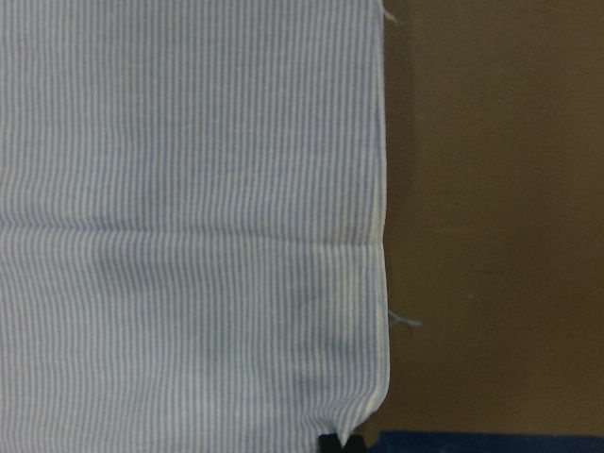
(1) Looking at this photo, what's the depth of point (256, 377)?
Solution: 0.163 metres
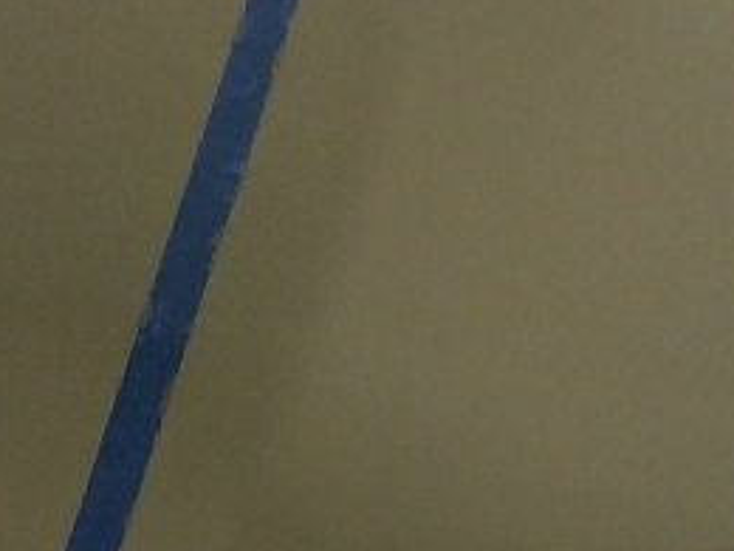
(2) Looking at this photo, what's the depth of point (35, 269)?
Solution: 0.259 metres
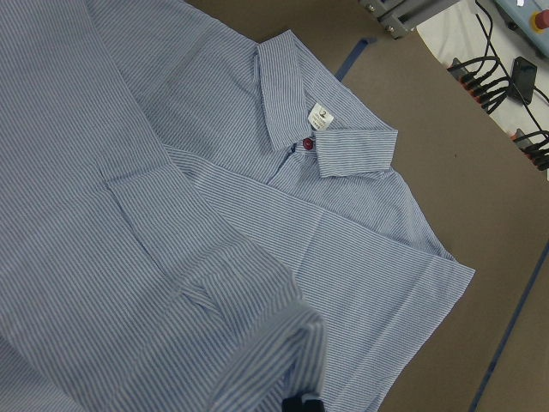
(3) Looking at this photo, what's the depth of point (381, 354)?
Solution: 0.445 metres
